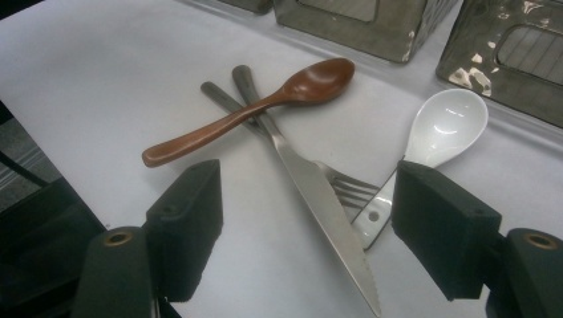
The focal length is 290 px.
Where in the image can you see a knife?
(312, 192)

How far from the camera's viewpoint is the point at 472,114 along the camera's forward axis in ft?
0.644

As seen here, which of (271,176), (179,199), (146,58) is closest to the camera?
(179,199)

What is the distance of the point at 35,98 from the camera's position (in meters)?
0.294

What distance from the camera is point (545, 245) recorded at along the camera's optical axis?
0.061 meters

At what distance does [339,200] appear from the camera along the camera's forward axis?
0.617 ft

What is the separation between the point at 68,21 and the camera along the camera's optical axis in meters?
0.376

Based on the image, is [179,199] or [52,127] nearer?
[179,199]

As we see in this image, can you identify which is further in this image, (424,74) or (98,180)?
(424,74)

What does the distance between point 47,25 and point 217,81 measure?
0.284 metres

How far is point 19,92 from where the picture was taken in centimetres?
30.3

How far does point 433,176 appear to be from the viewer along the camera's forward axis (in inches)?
3.35

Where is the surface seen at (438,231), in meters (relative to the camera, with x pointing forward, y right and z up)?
(0.076, 0.042, -0.019)

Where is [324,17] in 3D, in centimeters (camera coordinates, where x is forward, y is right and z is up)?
(26.8, 4.1, 13.2)

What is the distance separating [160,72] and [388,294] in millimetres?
280

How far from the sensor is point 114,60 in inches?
12.39

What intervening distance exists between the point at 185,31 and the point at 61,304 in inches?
11.62

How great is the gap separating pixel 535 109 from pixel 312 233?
0.593 ft

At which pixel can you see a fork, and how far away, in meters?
[348, 190], 0.193 meters
